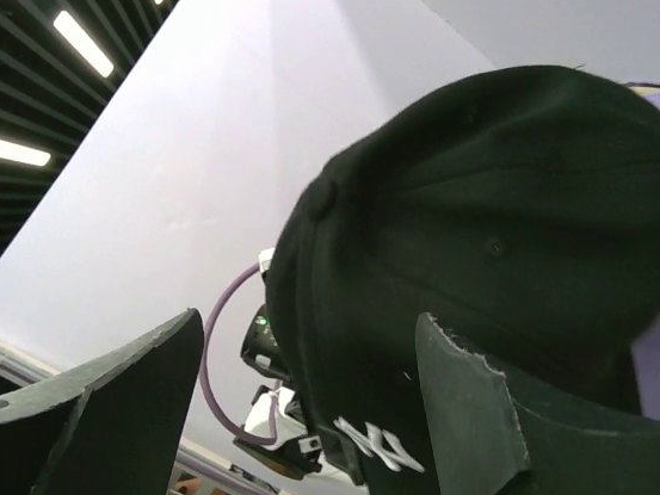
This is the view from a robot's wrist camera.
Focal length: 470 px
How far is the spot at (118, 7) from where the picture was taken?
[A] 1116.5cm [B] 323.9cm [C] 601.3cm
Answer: B
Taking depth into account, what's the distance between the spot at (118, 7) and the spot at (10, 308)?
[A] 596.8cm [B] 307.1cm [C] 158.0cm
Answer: B
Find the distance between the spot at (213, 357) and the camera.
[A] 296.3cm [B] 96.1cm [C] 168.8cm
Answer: B
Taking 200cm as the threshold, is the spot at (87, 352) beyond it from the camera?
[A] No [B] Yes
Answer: A
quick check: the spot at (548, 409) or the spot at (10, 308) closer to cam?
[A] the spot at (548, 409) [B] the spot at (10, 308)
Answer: A
